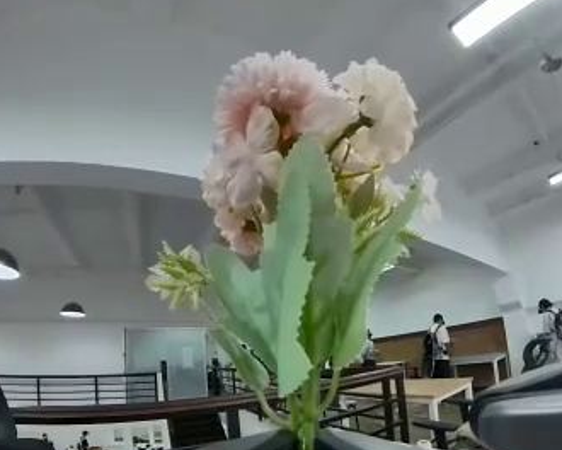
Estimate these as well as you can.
Q1. Does the camera see the point at [126, 449] from a shorter distance than the blooms at [275, 94]? True or false?
A1. False

Q2. I wonder if the point at [499, 200] is further away from the camera than the point at [283, 234]. True or false?
A2. True

Q3. Find out if the point at [123, 135] is farther than 0.7 meters from the camera
True or false?
A3. True

Q4. i need the depth for the point at [462, 145]
In m, please. Roughly is fine.
A4. Approximately 3.0 meters

Q5. Straight-line distance, the point at [126, 449] to the point at [283, 234]? In m, please. Roughly is fine.
A5. Approximately 7.1 meters

